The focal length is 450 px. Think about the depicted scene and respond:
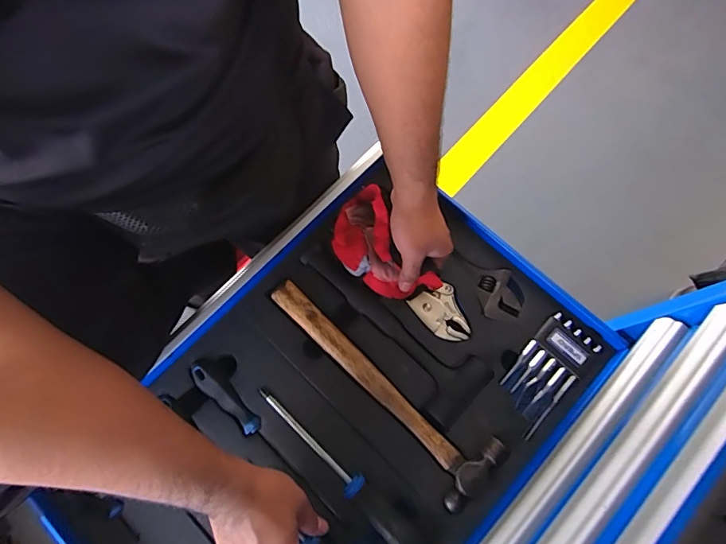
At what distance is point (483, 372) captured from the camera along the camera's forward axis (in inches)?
21.51

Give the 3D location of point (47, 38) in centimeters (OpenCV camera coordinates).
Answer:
(-15.8, -11.7, 22.5)

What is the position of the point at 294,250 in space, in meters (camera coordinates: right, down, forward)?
(-0.088, -0.028, 0.583)

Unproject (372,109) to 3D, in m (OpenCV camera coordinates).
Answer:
(0.010, -0.158, 0.435)

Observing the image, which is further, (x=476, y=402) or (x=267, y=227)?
(x=267, y=227)

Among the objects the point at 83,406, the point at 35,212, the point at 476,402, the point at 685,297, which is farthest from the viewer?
the point at 476,402

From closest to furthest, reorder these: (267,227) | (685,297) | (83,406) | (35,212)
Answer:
1. (83,406)
2. (35,212)
3. (685,297)
4. (267,227)

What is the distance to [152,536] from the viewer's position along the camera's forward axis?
494mm

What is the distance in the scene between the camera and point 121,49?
0.250 metres

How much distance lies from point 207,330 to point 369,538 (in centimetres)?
30.6

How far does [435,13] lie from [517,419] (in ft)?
1.444

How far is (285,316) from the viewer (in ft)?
1.853

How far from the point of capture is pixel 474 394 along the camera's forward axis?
1.771 ft

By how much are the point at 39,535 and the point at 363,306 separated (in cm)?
110.1

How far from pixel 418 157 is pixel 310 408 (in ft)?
1.021

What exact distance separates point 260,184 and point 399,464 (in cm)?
35.1

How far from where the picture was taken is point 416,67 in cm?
36.9

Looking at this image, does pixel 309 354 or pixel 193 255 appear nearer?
pixel 309 354

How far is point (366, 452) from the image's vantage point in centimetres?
52.4

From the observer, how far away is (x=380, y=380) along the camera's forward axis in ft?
1.762

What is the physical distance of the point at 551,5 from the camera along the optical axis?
1639mm

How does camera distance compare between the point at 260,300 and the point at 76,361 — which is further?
the point at 260,300

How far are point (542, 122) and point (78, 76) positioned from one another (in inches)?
71.19
